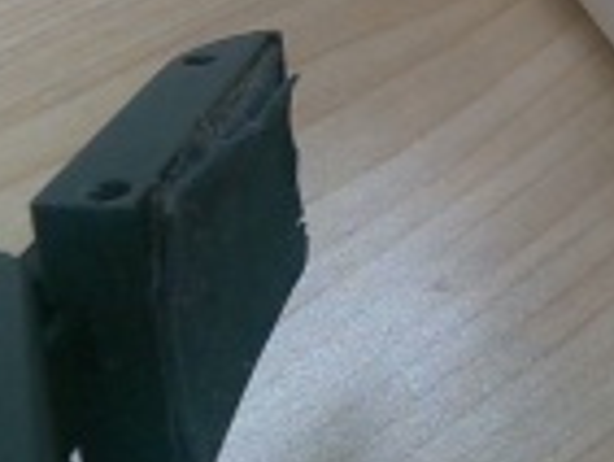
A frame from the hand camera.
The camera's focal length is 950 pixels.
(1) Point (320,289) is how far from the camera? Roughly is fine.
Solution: 16 centimetres
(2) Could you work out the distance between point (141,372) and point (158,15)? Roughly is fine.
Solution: 12 centimetres
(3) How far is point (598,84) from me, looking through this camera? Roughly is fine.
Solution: 17 centimetres
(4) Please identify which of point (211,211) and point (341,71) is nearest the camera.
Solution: point (211,211)
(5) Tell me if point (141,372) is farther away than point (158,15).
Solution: no
